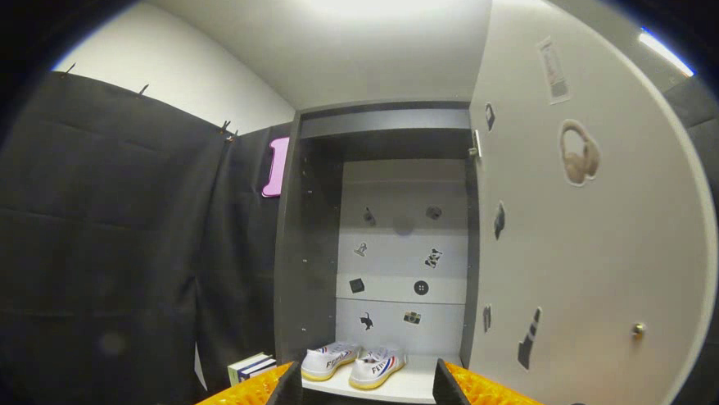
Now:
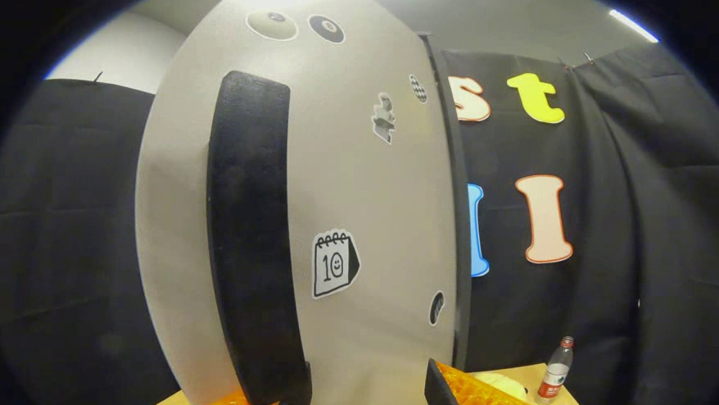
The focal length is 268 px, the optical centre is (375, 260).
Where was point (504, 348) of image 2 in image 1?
out of view
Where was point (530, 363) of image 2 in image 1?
out of view
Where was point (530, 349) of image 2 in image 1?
out of view
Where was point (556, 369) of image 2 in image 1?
out of view
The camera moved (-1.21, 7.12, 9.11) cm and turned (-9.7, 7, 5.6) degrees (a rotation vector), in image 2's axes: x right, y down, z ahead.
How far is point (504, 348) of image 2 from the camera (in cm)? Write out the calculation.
Same point in image 1: out of view, so can't triangulate
Depth by eye ≈ 74.1 cm
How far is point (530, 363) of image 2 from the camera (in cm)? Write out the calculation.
Same point in image 1: out of view, so can't triangulate
Depth by eye ≈ 72.5 cm
